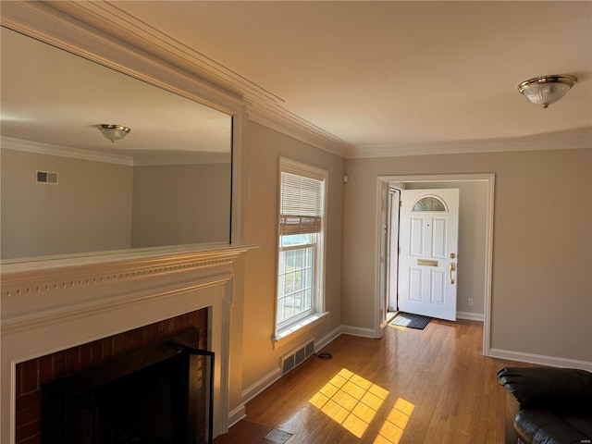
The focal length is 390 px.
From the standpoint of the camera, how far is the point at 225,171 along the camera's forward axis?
270 centimetres

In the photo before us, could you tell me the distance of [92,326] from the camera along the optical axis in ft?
5.71

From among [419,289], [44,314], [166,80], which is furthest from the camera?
[419,289]

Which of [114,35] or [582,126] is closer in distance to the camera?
[114,35]

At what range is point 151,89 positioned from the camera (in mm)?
2055

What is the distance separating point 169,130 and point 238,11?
86cm

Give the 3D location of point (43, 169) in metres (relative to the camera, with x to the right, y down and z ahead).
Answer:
(-1.02, -0.21, 1.56)

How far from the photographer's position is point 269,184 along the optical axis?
10.9 ft

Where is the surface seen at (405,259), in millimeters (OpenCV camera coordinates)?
(1739, 594, 6148)

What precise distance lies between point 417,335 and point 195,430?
342 cm

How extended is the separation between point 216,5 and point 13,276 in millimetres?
1293

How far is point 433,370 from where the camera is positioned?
3.90m

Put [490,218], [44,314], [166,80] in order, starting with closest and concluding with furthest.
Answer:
[44,314], [166,80], [490,218]

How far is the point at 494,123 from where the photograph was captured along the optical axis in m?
3.45

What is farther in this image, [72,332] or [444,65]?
[444,65]

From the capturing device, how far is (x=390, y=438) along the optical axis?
2.70 metres

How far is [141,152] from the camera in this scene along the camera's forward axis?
2.04 metres

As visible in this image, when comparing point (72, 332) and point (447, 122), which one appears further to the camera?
point (447, 122)

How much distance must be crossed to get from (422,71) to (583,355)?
356 cm

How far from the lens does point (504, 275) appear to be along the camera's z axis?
4254 millimetres

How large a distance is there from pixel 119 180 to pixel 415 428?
103 inches

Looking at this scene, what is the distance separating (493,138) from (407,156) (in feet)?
3.16

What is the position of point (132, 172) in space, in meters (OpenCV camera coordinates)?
(-0.83, -0.25, 1.98)
